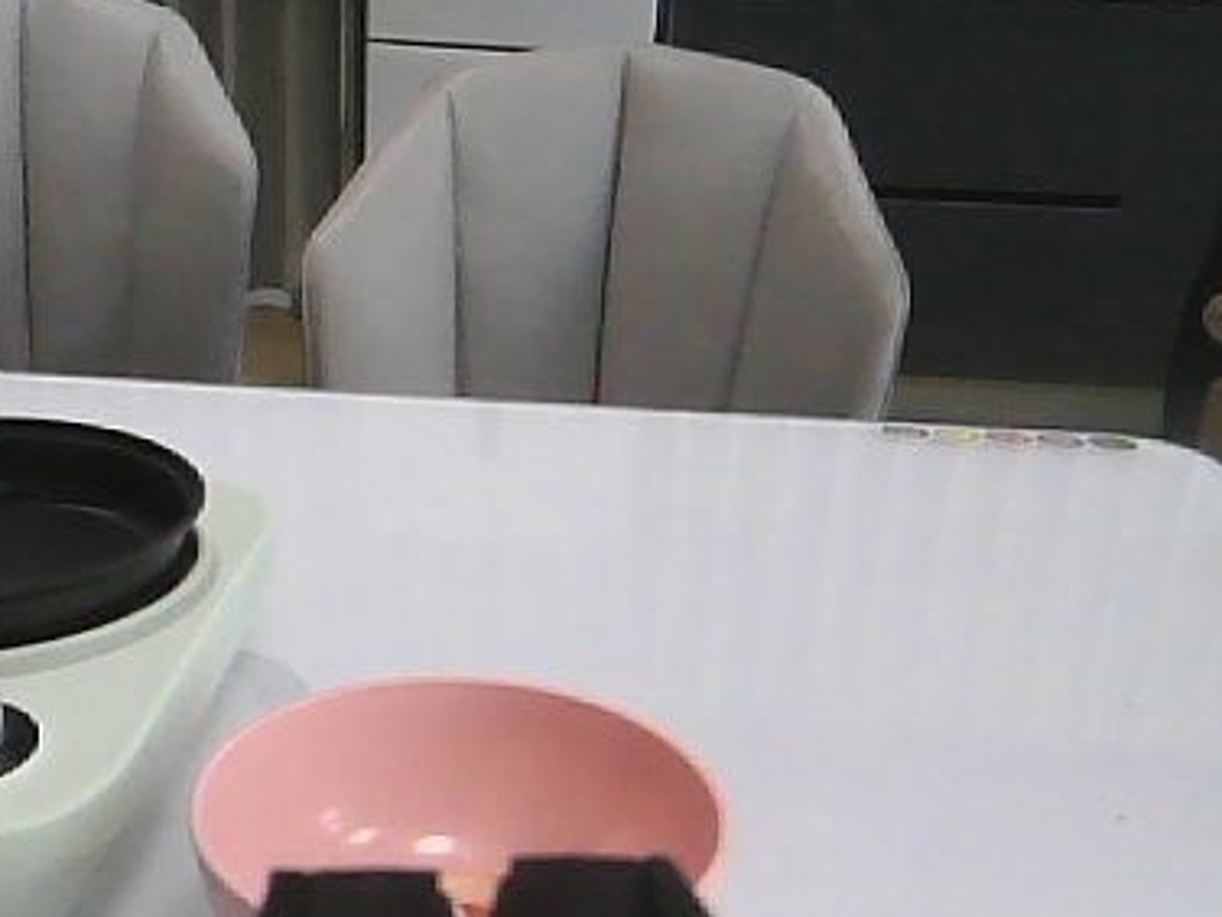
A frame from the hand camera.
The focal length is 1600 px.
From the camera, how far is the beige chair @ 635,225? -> Approx. 1334 mm
